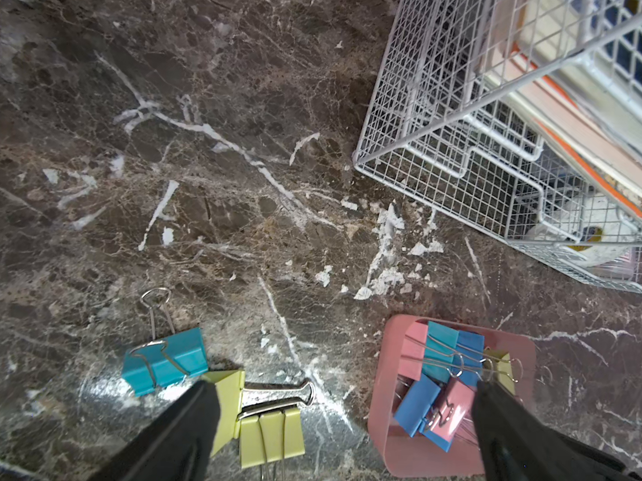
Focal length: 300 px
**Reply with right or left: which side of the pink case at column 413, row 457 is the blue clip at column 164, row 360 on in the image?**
left

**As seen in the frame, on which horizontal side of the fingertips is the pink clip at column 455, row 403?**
right

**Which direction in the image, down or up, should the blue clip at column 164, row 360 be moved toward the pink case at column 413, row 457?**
down

